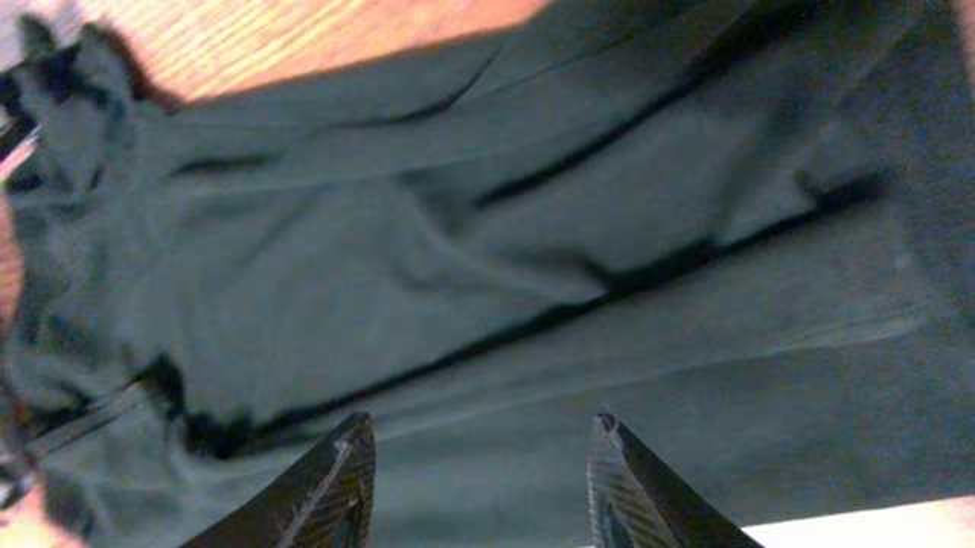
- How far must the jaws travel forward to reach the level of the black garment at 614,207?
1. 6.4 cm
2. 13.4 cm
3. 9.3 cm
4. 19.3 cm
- 2
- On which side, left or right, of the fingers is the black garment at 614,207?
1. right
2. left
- 1
